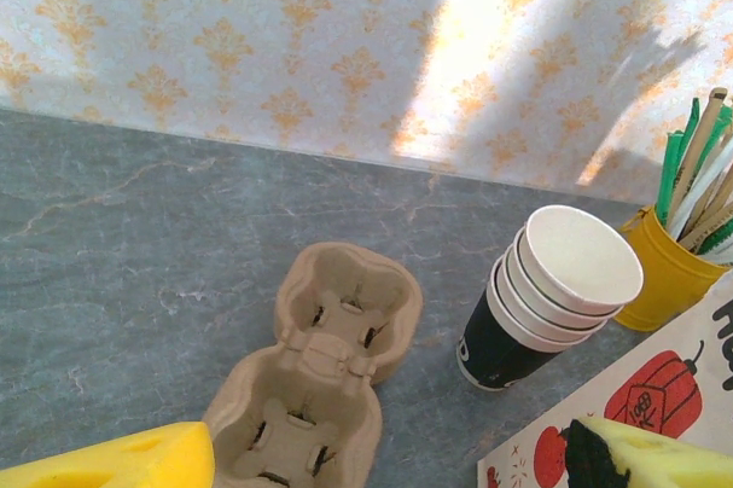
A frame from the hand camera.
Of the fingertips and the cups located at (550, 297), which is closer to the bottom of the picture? The fingertips are closer to the bottom edge than the cups located at (550, 297).
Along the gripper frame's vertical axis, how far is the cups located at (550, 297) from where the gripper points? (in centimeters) Shift 7.9 centimeters down.
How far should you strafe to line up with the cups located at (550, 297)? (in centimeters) Probably 10.6 centimeters right.
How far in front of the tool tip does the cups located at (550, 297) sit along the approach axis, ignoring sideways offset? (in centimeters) Estimated 20.1 centimeters.
